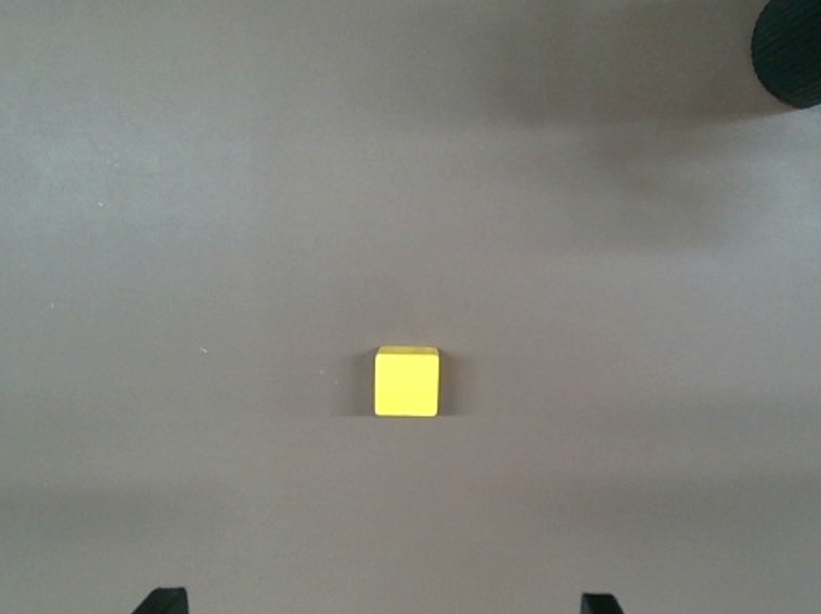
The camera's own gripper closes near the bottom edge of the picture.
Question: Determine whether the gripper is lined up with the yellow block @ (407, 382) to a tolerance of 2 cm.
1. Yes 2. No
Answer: 1.

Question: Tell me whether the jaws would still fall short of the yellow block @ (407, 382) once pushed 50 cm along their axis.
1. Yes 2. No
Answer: 2.

